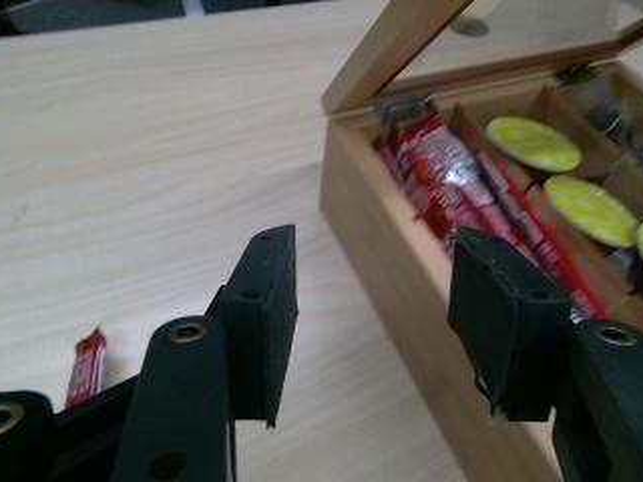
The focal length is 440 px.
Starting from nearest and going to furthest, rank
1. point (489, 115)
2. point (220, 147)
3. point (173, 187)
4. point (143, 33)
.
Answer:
point (489, 115)
point (173, 187)
point (220, 147)
point (143, 33)

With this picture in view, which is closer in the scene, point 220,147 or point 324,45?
point 220,147

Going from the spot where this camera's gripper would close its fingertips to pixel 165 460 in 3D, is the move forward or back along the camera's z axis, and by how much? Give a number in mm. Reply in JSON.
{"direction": "back", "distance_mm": 63}

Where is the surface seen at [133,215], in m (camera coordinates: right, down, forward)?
(-0.120, -0.016, 0.285)

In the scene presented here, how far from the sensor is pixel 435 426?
21.7 cm

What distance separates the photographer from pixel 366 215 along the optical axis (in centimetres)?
22.9

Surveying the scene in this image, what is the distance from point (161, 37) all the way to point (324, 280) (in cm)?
30.3

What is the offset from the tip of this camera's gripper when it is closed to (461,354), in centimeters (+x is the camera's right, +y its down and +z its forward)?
(4.3, 3.9, 6.3)

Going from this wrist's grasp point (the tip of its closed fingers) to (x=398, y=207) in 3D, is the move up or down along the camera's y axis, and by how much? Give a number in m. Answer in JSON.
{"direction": "up", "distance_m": 0.023}

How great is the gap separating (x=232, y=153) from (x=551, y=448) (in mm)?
269

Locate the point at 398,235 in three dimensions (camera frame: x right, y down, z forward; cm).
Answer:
(3.6, -0.2, 20.0)

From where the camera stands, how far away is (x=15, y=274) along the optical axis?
25.6 centimetres

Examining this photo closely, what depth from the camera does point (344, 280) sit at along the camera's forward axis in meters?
0.266

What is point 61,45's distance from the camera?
1.296 feet

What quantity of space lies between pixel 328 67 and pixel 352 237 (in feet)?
0.714

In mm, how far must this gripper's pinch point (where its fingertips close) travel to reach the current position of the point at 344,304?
146

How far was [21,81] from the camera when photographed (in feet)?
1.183

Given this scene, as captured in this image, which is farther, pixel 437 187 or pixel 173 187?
pixel 173 187

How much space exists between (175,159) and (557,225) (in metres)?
0.251

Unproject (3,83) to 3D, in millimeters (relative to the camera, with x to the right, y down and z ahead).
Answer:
(-255, -126, 358)

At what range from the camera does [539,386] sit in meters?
0.072

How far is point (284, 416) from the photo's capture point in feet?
0.709

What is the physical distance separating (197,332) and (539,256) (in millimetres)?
176

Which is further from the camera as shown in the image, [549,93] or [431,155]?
[549,93]

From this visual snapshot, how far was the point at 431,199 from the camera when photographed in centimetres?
21.9

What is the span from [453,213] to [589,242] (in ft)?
0.214

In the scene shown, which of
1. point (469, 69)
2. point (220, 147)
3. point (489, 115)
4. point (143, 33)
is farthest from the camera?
point (143, 33)
